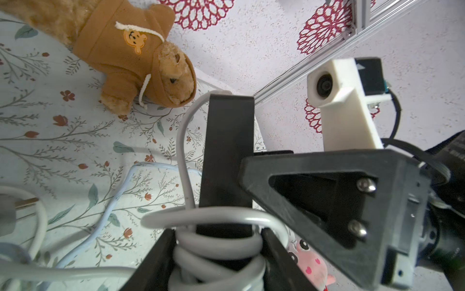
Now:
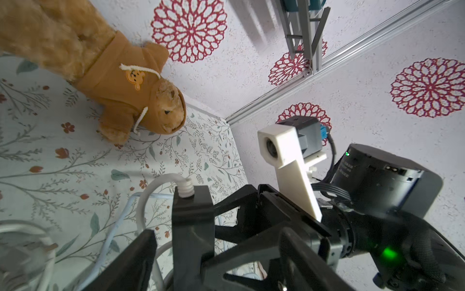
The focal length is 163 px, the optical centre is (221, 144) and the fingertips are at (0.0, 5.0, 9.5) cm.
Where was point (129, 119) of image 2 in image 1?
[131, 87]
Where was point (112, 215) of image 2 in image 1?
[113, 187]
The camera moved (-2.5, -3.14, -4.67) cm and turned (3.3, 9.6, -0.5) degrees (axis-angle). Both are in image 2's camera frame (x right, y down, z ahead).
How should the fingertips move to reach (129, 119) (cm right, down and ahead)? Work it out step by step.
In image 1: (131, 87)
Lens distortion: small
With the camera's turn undone = (131, 87) rotated by (-3.3, -9.6, 0.5) degrees = (94, 90)
Disparity in x = 94 − 129 = -35 px
Pixels from centre = 94 − 221 = -127 px
Depth = (focal length × move right − pixels from centre × move ahead) / disparity = (163 × (-2.5) − (-127) × (-4.67)) / (-35) = (-407.5 − 593.09) / (-35) = -1000.59 / (-35) = 28.6 cm
Right of the camera ≈ -16.0 cm
Down from the camera ≈ -4.1 cm
From the fingertips = (right, down, depth) − fingertips = (-16.0, -4.1, 28.6) − (0.0, 5.0, 9.5) = (-16.0, -9.1, 19.1) cm
Between the fingers? no
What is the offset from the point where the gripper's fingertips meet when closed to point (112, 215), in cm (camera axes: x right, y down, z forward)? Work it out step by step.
In image 1: (113, 187)
Lens distortion: small
With the camera's turn undone = (113, 187) rotated by (-3.3, -9.6, 0.5) degrees = (65, 203)
Disparity in x = 65 − 112 = -47 px
Pixels from centre = 65 − 221 = -156 px
Depth = (focal length × move right − pixels from centre × move ahead) / disparity = (163 × (-2.5) − (-156) × (-4.67)) / (-47) = (-407.5 − 728.52) / (-47) = -1136.02 / (-47) = 24.2 cm
Right of the camera ≈ -16.1 cm
Down from the camera ≈ 9.9 cm
From the fingertips = (right, down, depth) − fingertips = (-16.1, 9.9, 24.2) − (0.0, 5.0, 9.5) = (-16.1, 4.9, 14.7) cm
Between the fingers? no
